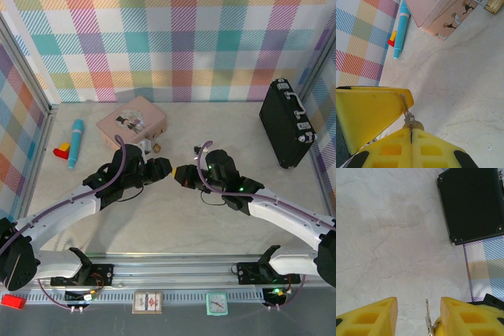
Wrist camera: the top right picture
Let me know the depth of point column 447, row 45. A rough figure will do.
37 centimetres

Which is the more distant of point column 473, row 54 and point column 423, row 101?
Point column 423, row 101

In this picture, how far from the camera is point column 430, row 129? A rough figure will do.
35 centimetres

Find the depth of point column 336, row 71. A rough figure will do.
58 centimetres

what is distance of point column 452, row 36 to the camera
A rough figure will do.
36 centimetres

